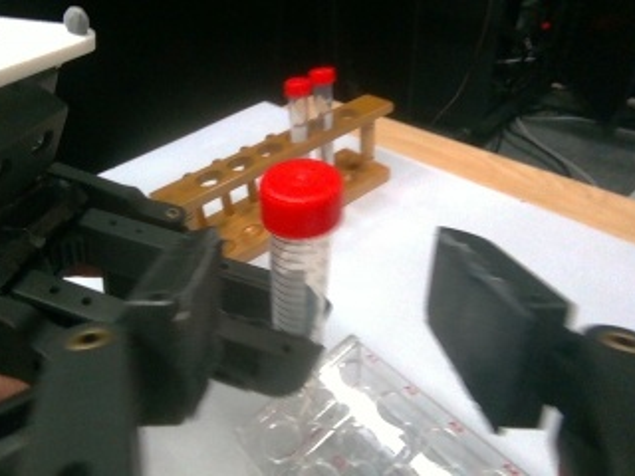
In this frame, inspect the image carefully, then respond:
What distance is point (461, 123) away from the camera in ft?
5.332

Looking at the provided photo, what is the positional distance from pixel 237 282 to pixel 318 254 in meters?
0.041

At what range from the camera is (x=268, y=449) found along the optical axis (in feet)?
0.611

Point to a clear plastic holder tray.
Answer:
(370, 421)

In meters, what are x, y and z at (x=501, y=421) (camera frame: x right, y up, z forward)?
(0.031, -0.032, 0.076)

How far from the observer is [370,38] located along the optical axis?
1574 millimetres

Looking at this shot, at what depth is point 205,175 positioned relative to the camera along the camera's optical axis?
0.339m

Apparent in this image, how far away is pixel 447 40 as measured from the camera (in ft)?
4.710

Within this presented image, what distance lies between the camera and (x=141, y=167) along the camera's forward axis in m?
0.525

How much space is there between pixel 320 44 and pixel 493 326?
1773 mm

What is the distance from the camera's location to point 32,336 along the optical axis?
108 millimetres

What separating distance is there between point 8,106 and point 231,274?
0.274 ft

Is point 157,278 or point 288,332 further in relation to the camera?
point 288,332

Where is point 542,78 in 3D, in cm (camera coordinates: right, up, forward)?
(93.2, 66.6, 186.4)

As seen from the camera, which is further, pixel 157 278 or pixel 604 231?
pixel 604 231

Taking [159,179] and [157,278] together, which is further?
[159,179]

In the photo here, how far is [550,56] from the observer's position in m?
1.810

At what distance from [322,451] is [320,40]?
1.713 metres
